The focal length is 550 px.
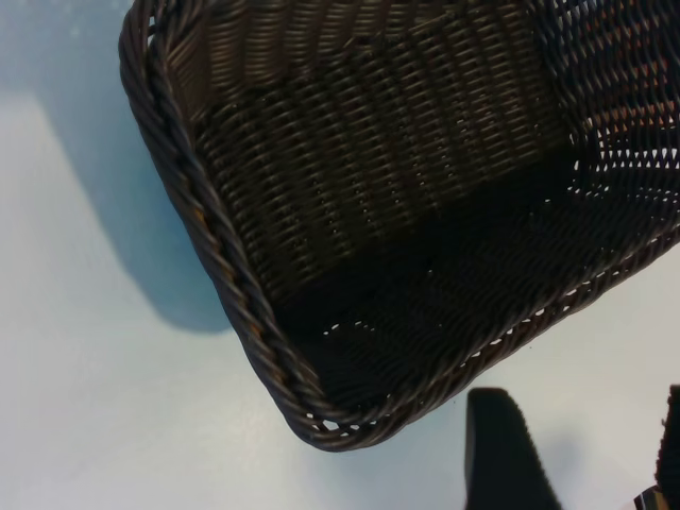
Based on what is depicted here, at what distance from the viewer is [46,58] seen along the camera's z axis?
0.244 m

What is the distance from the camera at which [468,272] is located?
29.1 cm

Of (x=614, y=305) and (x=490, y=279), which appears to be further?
(x=614, y=305)

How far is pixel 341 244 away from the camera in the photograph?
288 millimetres

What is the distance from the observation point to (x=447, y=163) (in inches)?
12.32

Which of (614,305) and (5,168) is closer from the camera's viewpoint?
(5,168)

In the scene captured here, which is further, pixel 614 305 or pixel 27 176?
pixel 614 305

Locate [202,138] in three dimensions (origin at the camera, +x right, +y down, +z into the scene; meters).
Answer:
(-0.067, -0.047, 0.256)

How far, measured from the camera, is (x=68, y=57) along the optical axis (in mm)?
248

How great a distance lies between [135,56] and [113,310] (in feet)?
0.440

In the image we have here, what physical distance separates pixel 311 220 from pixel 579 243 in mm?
138

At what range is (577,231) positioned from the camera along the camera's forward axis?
295mm

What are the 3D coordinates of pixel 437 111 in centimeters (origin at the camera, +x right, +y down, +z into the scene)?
(5.0, -7.2, 30.6)

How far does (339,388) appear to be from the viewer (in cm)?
23.2

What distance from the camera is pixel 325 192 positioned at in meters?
0.282

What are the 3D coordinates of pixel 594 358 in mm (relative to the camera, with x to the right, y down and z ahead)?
(173, 82, 385)

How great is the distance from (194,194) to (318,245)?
10.3 cm

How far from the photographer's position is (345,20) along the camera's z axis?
265 millimetres

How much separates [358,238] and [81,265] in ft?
0.443

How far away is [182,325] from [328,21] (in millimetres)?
165

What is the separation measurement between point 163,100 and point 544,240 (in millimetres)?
208
